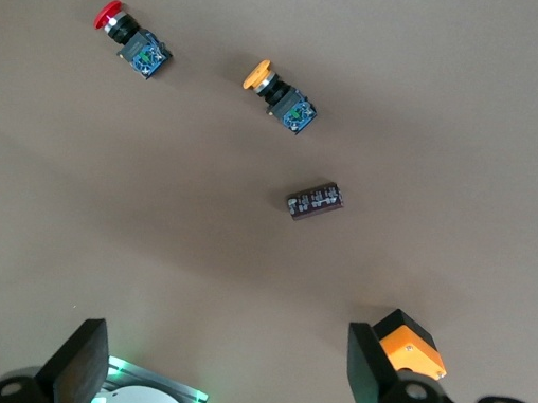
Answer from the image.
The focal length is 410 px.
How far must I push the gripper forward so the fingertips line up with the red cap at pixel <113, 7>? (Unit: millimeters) 278
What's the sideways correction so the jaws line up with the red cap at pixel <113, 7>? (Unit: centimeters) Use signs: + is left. 13.4
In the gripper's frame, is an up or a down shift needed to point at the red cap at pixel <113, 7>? up
